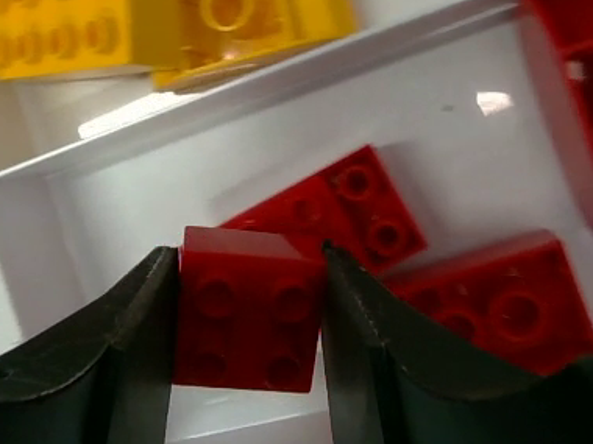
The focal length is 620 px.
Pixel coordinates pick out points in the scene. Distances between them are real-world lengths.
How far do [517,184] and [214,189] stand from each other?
88mm

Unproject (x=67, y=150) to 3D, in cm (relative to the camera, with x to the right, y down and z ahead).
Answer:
(-6.5, -2.0, 16.9)

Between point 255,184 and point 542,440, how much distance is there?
0.500 feet

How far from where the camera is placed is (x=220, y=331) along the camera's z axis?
0.13 m

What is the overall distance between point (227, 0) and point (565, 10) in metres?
0.08

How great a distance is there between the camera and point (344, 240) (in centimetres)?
16.6

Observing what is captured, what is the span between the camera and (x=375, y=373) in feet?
0.25

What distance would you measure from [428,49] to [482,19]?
0.053 ft

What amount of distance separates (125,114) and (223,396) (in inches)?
3.80

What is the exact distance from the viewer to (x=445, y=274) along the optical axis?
0.16 metres

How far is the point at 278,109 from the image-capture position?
7.18 inches

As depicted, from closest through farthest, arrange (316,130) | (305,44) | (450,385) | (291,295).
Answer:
(450,385), (291,295), (305,44), (316,130)

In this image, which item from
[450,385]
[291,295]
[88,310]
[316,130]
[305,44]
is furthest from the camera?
[316,130]

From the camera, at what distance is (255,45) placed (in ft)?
0.54

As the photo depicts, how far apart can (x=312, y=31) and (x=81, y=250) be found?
0.11m

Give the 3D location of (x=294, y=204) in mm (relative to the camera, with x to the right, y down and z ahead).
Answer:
(-1, -5, 167)

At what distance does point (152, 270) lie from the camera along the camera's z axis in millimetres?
123

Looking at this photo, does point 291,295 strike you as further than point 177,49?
No

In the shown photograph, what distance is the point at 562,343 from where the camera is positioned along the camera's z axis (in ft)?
0.53

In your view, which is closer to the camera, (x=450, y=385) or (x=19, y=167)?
(x=450, y=385)

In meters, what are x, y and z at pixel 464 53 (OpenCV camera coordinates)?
(0.046, -0.047, 0.171)

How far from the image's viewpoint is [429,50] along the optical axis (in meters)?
0.17

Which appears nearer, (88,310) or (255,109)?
(88,310)
